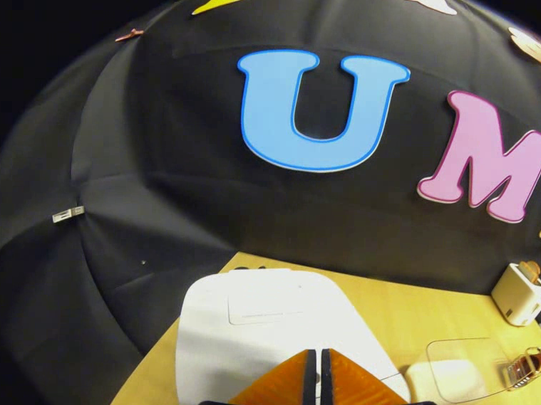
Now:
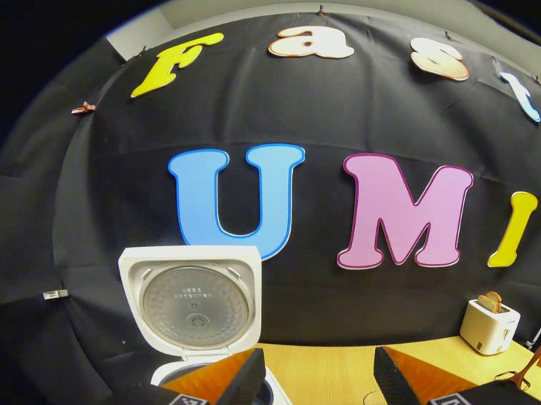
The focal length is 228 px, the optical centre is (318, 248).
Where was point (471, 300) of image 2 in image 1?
[512, 264]
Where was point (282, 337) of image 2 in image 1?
[330, 260]
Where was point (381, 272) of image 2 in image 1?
[453, 210]
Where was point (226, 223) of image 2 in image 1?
[302, 124]
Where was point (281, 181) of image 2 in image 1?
[379, 93]
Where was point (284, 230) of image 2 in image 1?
[371, 143]
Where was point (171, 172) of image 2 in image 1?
[240, 69]
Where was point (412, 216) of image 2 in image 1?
[498, 165]
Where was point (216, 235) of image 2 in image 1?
[287, 134]
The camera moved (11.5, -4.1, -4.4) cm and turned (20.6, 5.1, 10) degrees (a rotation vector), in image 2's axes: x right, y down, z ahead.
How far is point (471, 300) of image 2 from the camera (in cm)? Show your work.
Match in image 1: (512, 264)
Lens distortion: too large to triangulate
Estimated depth ≈ 61.8 cm
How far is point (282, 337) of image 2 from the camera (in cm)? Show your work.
Match in image 1: (330, 260)
Lens distortion: too large to triangulate
Estimated depth ≈ 63.1 cm
